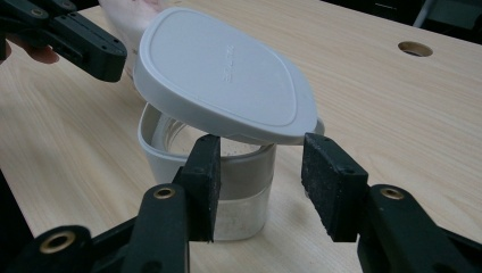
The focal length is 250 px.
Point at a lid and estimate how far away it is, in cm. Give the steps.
Pixel: (213, 77)
Endpoints: (141, 41), (314, 128)
Size in the image = sqrt((314 - 141)^2 + (128 - 41)^2) = 194 px
True size ≈ 8.9 cm
Depth = focal length * true size / size in the image = 250 * 8.9 / 194 = 11.5 cm
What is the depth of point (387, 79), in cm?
33.2
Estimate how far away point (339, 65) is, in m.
0.355
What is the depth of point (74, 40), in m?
0.143
